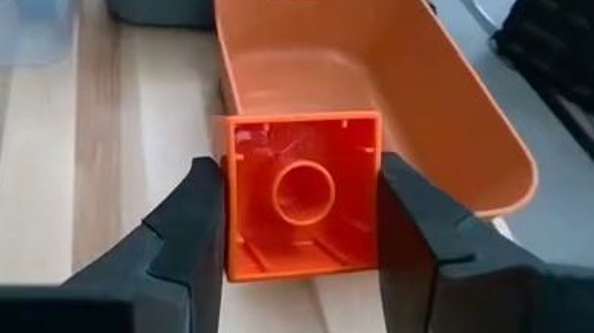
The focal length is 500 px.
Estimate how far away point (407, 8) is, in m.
0.35
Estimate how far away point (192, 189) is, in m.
0.09
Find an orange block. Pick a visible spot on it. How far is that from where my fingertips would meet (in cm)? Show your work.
Where the fingertips would meet: at (277, 186), depth ~ 10.9 cm
Orange block: at (303, 194), depth ~ 9.7 cm
Forward = object depth - fingertip depth = 9.7 - 10.9 = -1.2 cm
Right of the fingertips ~ 0.4 cm
Down from the fingertips ~ -0.1 cm
Total distance = sqrt(forward**2 + right**2 + down**2) = sqrt((-1.2)**2 + 0.4**2 + (-0.1)**2) = 1.3 cm
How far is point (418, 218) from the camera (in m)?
0.08
